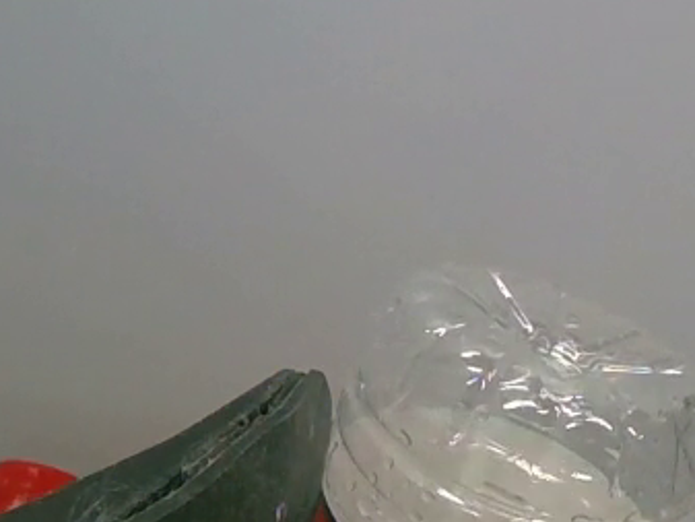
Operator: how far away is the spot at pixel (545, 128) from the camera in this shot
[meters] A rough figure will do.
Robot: 0.33 m
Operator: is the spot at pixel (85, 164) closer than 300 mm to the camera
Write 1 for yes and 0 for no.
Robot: 0
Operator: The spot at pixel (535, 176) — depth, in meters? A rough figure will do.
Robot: 0.34 m
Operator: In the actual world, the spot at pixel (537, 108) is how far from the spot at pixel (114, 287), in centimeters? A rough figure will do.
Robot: 19 cm
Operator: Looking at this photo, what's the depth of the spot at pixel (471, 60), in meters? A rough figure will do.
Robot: 0.33 m
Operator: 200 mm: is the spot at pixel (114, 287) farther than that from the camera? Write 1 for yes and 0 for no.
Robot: 1
